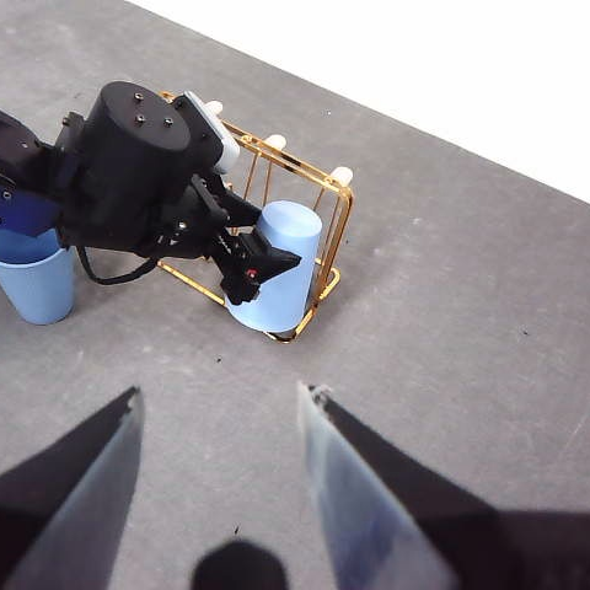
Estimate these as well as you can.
[request] Which direction, left or right, aligns the end effector with the ribbed blue plastic cup at (32, 267)? Use a full sentence.
[reply] With respect to the fingers, the ribbed blue plastic cup at (32, 267) is located on the left.
[request] What is the distance between the camera and the ribbed blue plastic cup at (32, 267)? A rough figure will do. Use a full sentence.
[reply] The camera sees the ribbed blue plastic cup at (32, 267) at a depth of 48 cm.
